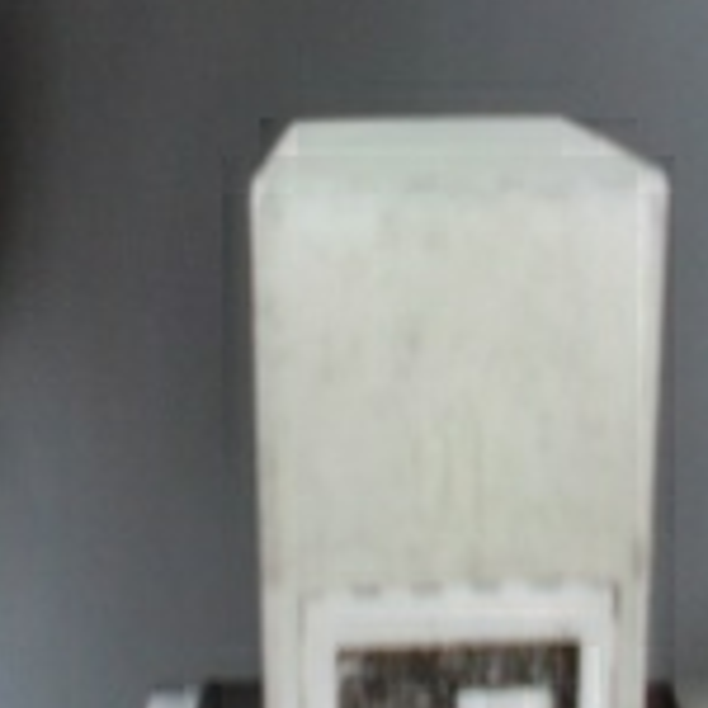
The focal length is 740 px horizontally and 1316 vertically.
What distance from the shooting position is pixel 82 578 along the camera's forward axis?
0.157 meters

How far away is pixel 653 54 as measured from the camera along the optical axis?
14.5 centimetres

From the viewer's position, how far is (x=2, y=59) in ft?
0.463

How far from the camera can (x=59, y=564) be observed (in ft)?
0.512

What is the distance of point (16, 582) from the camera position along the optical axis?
15.6cm

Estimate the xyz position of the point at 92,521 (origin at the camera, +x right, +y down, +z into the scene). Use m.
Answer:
(-0.053, 0.019, 0.155)

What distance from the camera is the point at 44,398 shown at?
0.496 feet

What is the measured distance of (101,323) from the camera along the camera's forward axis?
0.489 feet

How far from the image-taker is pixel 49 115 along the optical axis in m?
0.143

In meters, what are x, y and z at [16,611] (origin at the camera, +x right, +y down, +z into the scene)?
(-0.069, 0.030, 0.157)

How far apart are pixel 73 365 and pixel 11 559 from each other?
27 mm

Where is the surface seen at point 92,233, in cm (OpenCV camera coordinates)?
(-5.1, -1.3, 14.7)

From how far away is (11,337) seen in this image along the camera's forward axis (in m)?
0.149
